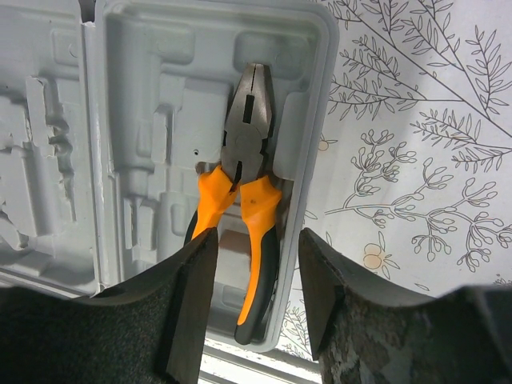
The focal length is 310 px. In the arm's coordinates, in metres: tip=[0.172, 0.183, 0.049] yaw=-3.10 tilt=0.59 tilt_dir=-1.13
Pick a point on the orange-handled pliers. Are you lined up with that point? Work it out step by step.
Orange-handled pliers: at (248, 130)
Going straight down, the gripper lands at: (266, 220)
Offset right in the picture ≈ -0.010 m
Offset up in the picture ≈ 0.045 m
Picture right, in the arm's axes = (cos(yaw), sin(yaw)) = (cos(-3.10), sin(-3.10)) = (-0.999, -0.042)
Picture up, in the arm's axes = (-sin(yaw), cos(yaw)) = (0.042, -0.999)
Move = offset right × picture right + offset up × picture up = -0.010 × (-0.999, -0.042) + 0.045 × (0.042, -0.999) = (0.012, -0.045) m
New position = tip + move = (0.172, 0.183) + (0.012, -0.045) = (0.184, 0.138) m
Distance to move = √(0.012² + (-0.045)²) = 0.047 m
Lined up (within 0.02 m)? 0.047 ≥ 0.02, so no
